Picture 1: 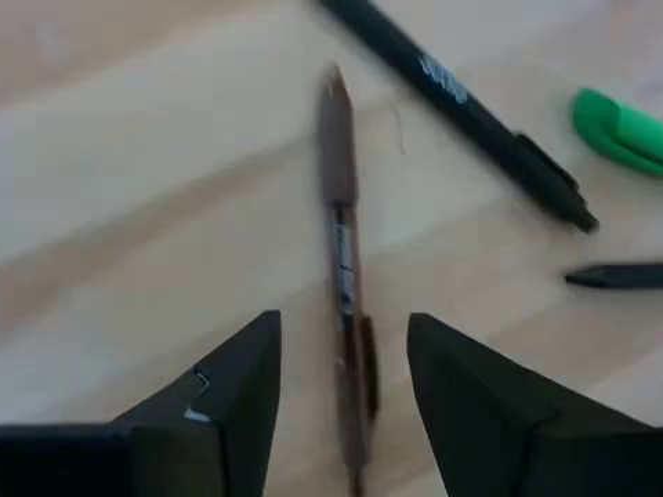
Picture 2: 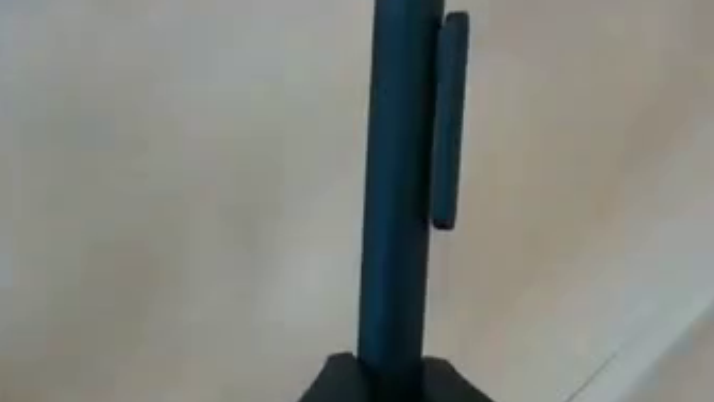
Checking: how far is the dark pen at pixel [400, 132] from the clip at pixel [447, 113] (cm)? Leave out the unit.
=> 0.7
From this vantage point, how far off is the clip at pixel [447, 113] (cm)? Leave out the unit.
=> 9.2
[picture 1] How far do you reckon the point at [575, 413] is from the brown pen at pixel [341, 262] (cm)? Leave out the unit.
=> 9.1
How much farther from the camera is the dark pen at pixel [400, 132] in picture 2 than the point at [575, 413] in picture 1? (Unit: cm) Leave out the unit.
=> 3.1
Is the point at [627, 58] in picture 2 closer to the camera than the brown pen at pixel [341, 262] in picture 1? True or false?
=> false
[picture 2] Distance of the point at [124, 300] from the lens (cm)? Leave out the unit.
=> 15.1
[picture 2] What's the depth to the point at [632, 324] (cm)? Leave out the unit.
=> 18.5
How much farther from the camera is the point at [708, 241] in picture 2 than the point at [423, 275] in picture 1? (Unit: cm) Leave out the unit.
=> 4.0
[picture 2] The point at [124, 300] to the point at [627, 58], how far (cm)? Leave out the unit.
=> 14.3
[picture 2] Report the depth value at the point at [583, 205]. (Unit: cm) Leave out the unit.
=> 18.4
